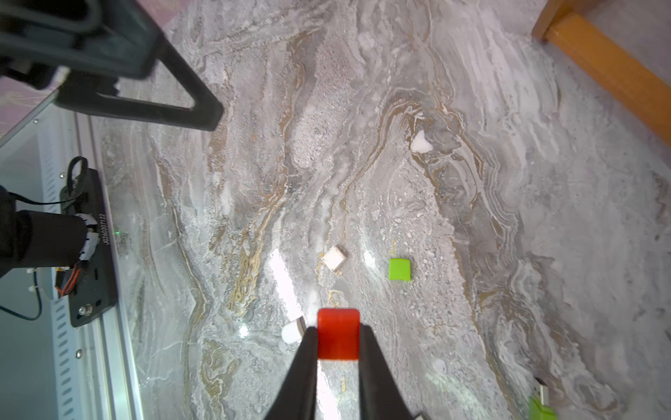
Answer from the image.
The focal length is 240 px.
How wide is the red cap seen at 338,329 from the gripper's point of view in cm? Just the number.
1.6
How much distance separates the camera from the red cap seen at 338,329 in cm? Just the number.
9.0
